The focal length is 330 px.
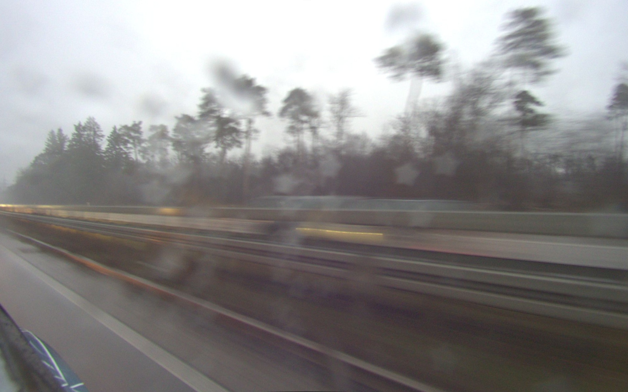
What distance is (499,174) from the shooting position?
24.9 m

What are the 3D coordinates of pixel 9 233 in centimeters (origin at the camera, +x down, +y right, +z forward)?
(180, -1435, 1566)

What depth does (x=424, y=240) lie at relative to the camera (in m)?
3.61

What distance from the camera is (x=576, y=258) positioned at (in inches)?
120

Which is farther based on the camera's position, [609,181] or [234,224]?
[609,181]

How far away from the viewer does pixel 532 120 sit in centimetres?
3084

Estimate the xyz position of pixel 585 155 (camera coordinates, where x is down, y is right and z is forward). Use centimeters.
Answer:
(-277, 1969, 2327)

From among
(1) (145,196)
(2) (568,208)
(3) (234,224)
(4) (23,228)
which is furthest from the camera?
(1) (145,196)

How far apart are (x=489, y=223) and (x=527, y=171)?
82.6 feet

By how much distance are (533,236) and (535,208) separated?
0.80 ft

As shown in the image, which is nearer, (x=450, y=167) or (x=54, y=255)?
(x=54, y=255)

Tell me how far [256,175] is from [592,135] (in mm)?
41089

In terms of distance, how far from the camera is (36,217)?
16185 millimetres

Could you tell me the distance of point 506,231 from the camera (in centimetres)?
300

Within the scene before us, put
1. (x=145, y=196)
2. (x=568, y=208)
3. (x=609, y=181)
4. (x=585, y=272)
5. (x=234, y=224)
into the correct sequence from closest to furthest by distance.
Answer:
(x=568, y=208), (x=585, y=272), (x=234, y=224), (x=609, y=181), (x=145, y=196)

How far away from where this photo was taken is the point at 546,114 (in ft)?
103

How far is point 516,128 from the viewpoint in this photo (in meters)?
32.4

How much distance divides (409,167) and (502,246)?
29.6 m

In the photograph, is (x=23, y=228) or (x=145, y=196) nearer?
(x=23, y=228)

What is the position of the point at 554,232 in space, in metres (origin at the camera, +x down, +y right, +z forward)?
(0.30, 2.06, 2.74)

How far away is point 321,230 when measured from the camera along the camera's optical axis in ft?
14.2

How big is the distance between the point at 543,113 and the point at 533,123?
1.58 metres

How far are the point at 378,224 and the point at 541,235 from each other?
1.55m
